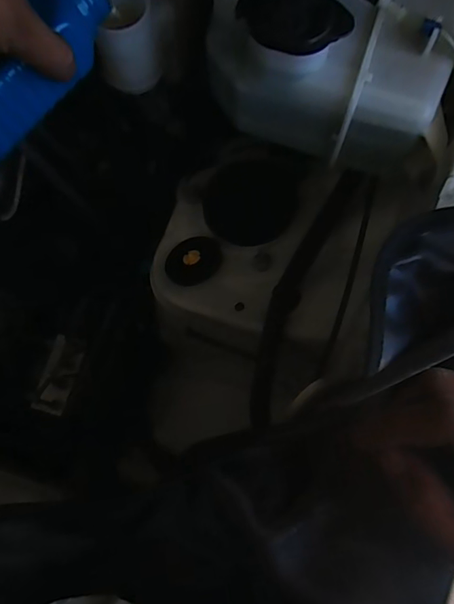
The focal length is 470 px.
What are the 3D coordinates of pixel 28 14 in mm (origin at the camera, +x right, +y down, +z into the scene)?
(-105, -151, 278)

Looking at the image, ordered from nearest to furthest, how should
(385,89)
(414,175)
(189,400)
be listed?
1. (385,89)
2. (414,175)
3. (189,400)

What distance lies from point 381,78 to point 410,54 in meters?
0.025

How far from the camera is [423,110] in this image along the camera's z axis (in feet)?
1.030

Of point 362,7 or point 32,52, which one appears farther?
point 362,7

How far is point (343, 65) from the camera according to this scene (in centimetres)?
31.5

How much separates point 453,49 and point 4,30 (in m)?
0.263

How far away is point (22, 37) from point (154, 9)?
13.5 cm

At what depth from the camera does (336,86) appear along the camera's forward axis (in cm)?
31.5

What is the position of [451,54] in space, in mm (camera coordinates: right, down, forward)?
(142, -154, 319)

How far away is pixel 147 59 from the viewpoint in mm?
390

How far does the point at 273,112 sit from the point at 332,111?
4.4 centimetres

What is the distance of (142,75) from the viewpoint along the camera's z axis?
399 mm

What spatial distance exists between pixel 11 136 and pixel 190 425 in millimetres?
343

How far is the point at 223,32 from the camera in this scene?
34.5cm

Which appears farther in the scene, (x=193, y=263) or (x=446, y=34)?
(x=193, y=263)

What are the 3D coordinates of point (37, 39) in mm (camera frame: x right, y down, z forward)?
(-104, -143, 286)

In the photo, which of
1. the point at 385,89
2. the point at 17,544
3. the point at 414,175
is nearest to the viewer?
the point at 17,544

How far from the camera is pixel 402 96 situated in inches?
12.34

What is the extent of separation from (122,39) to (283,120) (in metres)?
0.132

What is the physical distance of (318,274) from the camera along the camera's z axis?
42.9 cm

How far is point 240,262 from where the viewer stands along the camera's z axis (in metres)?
0.458
